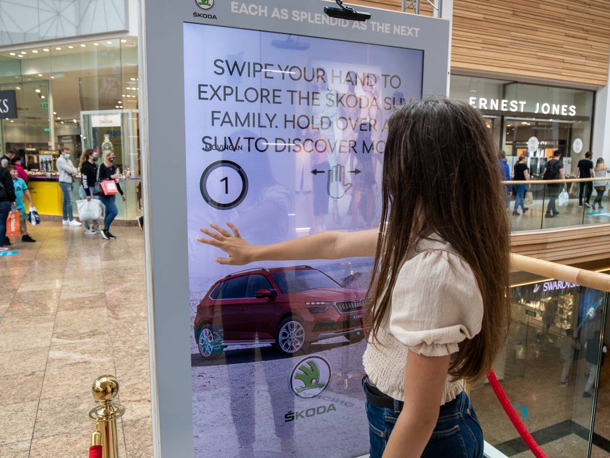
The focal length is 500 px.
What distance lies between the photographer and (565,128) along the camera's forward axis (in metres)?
13.3

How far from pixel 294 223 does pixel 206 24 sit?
2.39 ft

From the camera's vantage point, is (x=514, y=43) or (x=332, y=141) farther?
(x=514, y=43)

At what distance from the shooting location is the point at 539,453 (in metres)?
1.78

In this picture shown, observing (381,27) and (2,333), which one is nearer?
(381,27)

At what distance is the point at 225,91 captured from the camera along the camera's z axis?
166 cm

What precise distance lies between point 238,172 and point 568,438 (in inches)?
81.0

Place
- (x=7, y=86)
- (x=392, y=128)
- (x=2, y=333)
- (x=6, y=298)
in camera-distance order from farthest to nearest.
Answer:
(x=7, y=86) → (x=6, y=298) → (x=2, y=333) → (x=392, y=128)

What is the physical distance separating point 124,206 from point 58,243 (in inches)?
93.3

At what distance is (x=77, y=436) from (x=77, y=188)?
31.0 ft

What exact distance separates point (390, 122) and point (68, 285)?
5537 mm

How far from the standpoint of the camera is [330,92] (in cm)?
186

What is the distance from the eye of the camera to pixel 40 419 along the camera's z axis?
9.24 ft

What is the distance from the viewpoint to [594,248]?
1004 cm

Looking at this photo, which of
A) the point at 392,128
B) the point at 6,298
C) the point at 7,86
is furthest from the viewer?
the point at 7,86

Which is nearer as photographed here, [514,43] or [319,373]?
[319,373]

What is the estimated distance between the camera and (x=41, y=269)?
6446 millimetres

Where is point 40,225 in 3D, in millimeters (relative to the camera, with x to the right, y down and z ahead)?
(-5774, -72, 10743)

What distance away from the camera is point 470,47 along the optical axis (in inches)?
408

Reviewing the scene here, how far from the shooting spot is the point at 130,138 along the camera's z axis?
1108cm

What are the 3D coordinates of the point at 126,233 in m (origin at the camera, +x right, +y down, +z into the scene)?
(-3.43, 0.09, 9.53)

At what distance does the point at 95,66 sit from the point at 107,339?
8.82 m

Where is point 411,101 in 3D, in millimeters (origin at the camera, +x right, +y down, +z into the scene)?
(208, -249, 988)
